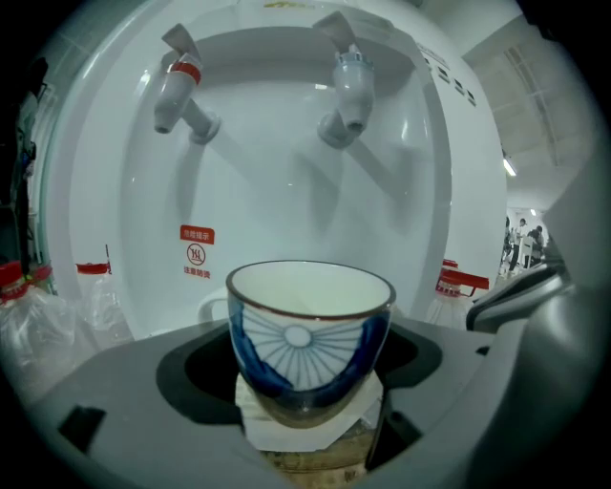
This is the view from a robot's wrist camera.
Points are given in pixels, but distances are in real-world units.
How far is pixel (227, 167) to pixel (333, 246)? ~93 millimeters
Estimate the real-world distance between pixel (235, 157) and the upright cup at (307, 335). Close to 113 millimeters.
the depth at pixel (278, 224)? 95 millimeters from the camera.
